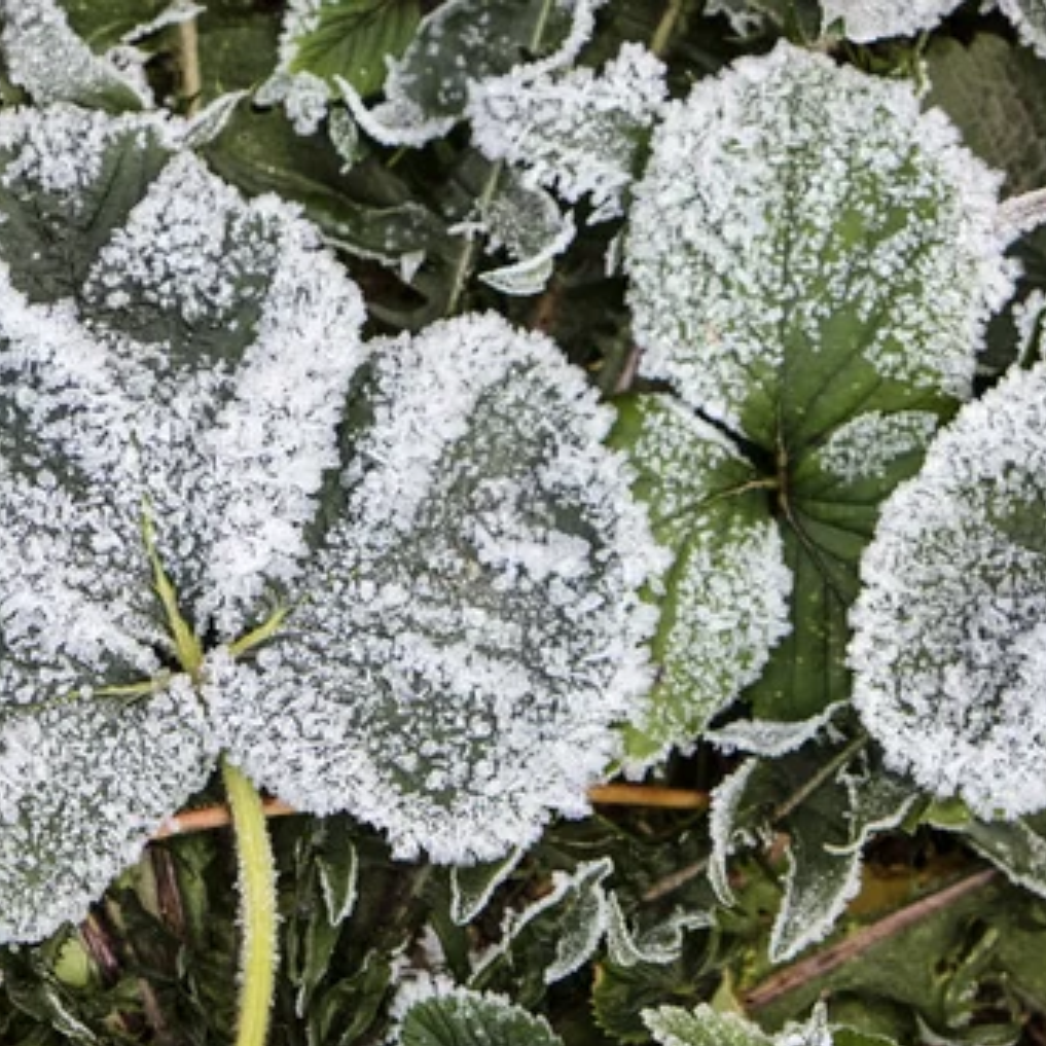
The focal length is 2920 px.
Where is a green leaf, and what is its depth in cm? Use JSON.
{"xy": [813, 307], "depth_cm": 31.4}
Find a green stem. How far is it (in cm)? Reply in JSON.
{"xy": [251, 958], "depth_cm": 31.6}
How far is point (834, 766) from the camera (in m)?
0.33
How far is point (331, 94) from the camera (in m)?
0.33
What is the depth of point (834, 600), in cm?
32.1
